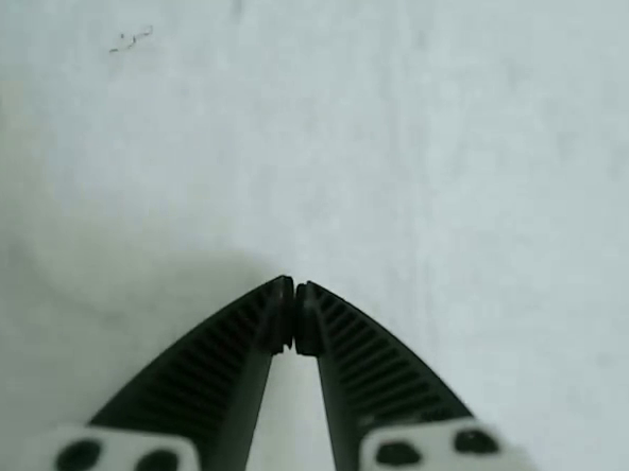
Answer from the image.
How far away from the viewer does pixel 405,4 sit in millimetres? Just the number.
152

Looking at this photo, what's the depth of pixel 103,284 in millimetres? Just the number.
131

Of the two, pixel 487,62 and pixel 41,428, which is closest to the camera?
pixel 41,428

How far does the camera sit from pixel 563,67 in millimetres? Just the number.
161

